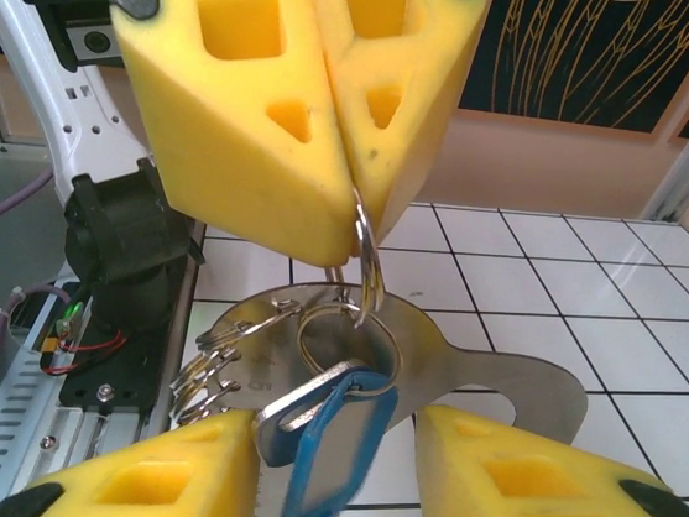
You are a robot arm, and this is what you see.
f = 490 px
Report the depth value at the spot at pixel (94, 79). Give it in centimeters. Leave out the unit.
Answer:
35
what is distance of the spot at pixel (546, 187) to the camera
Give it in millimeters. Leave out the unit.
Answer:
775
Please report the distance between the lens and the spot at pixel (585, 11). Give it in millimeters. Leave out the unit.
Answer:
618
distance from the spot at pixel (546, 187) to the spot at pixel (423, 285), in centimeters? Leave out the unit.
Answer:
35
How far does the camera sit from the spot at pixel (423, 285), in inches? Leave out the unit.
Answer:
22
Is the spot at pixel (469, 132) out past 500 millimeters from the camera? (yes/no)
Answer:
yes
